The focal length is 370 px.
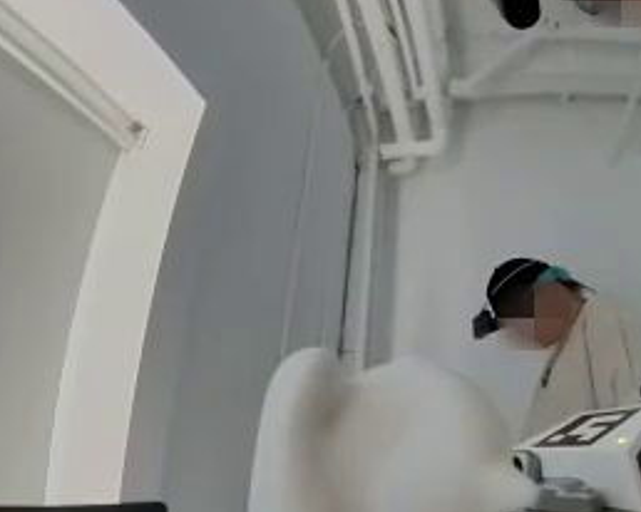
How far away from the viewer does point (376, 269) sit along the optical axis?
1922 millimetres

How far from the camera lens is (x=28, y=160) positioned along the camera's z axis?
23.51 inches

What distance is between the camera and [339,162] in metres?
1.835

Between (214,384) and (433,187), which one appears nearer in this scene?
(214,384)

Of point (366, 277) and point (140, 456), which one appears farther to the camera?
point (366, 277)

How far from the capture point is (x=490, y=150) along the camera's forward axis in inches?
99.65

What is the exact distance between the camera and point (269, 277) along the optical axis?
1046 millimetres

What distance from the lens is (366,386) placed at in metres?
0.099

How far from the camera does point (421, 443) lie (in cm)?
9.1

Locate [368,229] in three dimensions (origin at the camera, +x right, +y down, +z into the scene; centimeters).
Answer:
(23.3, -12.9, 189.2)

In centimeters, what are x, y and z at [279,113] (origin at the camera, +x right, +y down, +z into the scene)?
(-12.3, -45.4, 123.9)

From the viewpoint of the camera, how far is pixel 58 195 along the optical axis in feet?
2.124

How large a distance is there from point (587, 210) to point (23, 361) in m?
2.674

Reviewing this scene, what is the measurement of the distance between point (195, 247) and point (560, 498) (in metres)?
0.690

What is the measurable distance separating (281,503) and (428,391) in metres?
0.053

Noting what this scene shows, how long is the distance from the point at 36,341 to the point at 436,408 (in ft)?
2.246

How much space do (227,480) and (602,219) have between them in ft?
8.004

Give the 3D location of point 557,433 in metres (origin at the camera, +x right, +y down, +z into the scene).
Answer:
(0.142, 0.092, 0.182)

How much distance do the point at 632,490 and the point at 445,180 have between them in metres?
2.532

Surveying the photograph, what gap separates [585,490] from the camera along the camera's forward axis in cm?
12.9

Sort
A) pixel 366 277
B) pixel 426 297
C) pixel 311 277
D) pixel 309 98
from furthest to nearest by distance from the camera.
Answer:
pixel 426 297
pixel 366 277
pixel 309 98
pixel 311 277

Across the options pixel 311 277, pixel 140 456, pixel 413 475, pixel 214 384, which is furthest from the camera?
pixel 311 277

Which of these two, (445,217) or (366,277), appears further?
(445,217)
